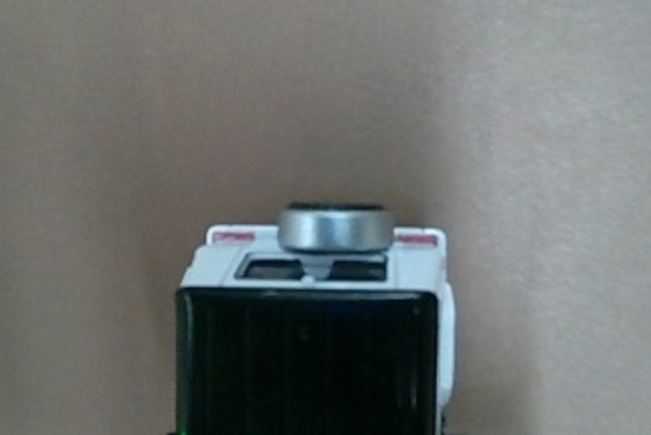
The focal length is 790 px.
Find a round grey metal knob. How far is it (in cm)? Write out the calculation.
Location: (310, 225)
Edges: (280, 228), (393, 228)
Apparent span = 393 - 280 = 113 px
Actual span ~ 2.0 cm
Depth = focal length * actual span / apparent span = 790 * 2.0 / 113 = 14.0 cm
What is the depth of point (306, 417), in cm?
12.3
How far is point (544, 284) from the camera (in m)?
0.17
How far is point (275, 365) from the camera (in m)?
0.12
